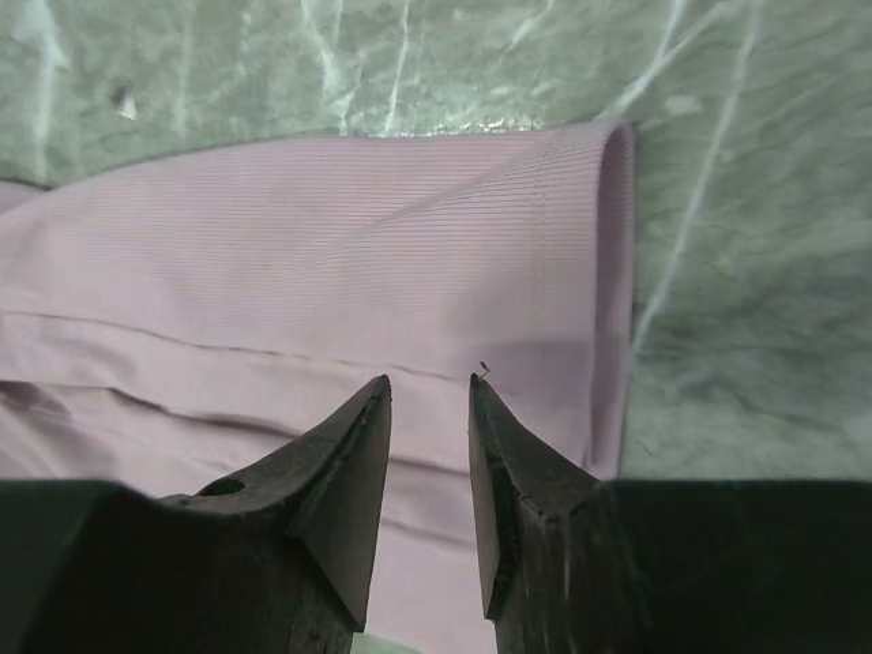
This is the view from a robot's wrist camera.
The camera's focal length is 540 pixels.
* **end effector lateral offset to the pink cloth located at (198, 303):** 9.1 centimetres to the left
